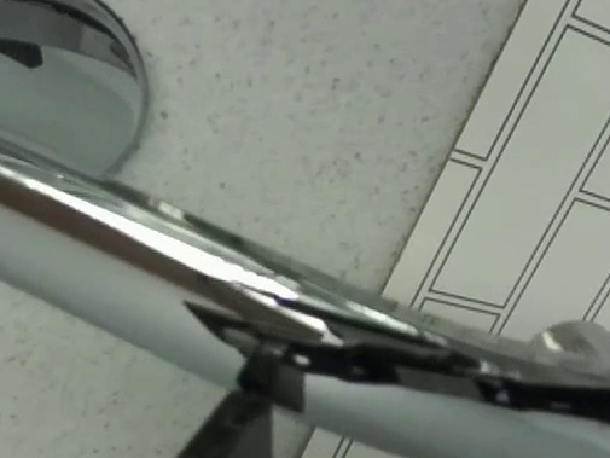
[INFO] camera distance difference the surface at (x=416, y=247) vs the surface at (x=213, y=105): 39 mm
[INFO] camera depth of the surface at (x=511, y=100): 281 mm
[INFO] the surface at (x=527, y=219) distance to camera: 305 mm
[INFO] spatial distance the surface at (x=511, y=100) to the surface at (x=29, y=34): 144 mm
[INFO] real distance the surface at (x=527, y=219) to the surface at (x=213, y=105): 118 mm
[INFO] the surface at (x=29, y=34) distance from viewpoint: 229 mm
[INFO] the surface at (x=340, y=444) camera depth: 329 mm
